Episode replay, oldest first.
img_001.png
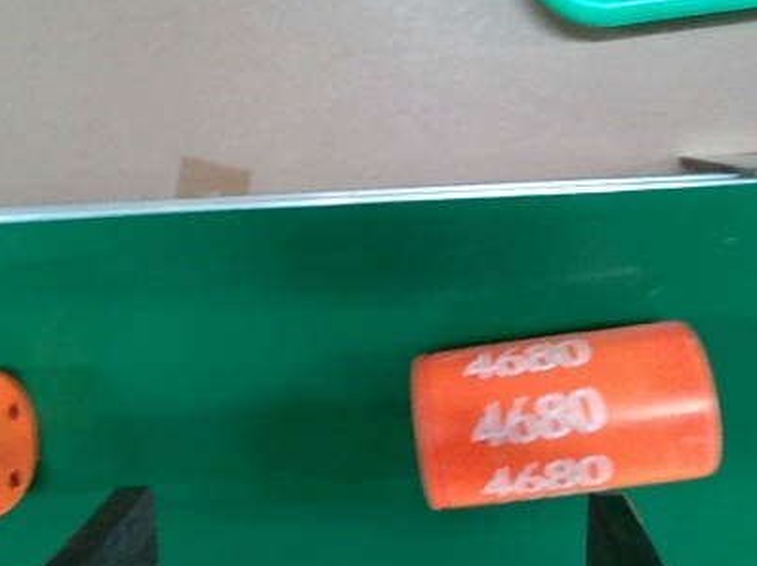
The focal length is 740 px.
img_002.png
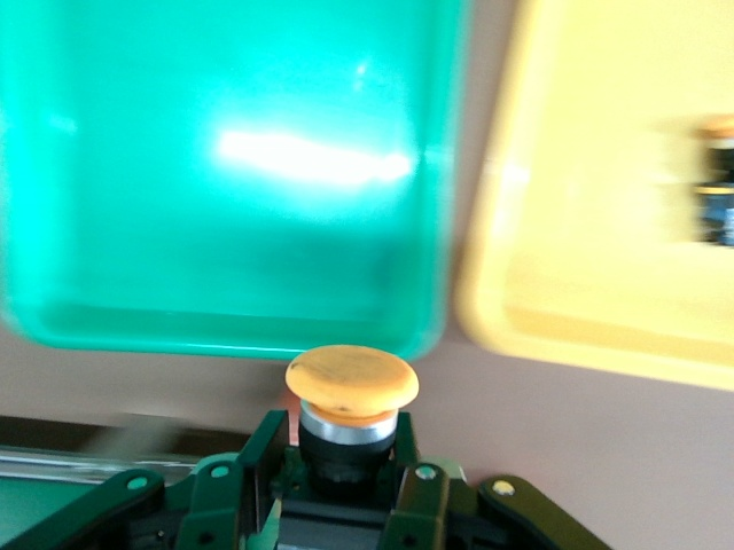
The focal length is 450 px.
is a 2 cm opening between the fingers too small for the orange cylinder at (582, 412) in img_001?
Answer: Yes.
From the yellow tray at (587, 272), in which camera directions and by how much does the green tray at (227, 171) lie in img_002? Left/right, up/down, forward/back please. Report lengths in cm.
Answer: left 23.1, up 6.2, back 2.1
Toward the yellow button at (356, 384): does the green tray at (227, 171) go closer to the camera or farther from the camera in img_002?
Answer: closer
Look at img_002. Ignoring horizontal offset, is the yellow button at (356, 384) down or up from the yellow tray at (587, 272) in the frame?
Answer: down
